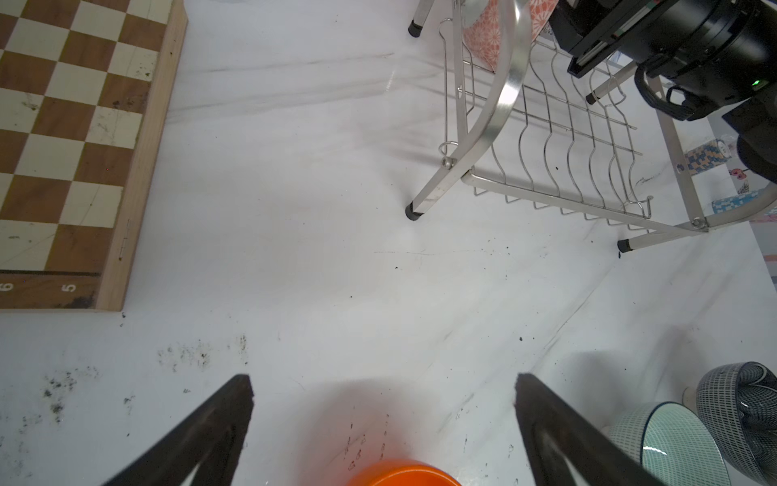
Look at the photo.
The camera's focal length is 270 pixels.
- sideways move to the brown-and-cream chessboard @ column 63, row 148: left by 197 mm
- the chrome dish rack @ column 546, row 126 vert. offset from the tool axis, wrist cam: up by 46 mm
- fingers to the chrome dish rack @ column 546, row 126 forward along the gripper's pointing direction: 338 mm
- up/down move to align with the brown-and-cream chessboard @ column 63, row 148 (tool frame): up by 58 mm
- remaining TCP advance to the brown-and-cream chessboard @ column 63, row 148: 110 mm
